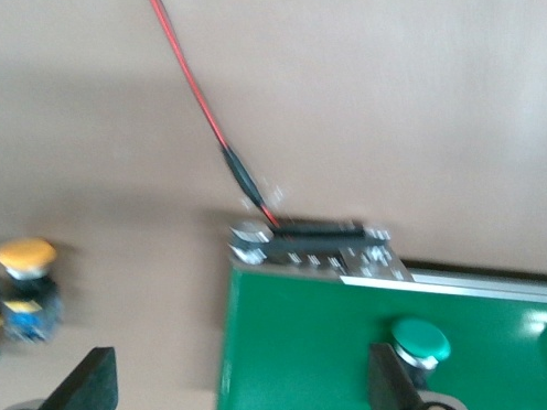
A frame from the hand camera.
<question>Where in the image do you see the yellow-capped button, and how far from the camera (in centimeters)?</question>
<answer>[24, 255], 33.7 cm</answer>
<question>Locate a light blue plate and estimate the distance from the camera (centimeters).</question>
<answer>I don't see a light blue plate.</answer>
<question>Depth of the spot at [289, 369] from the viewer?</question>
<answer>I'd estimate 33.2 cm.</answer>
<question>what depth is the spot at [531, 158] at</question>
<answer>It's roughly 35.8 cm from the lens.</answer>
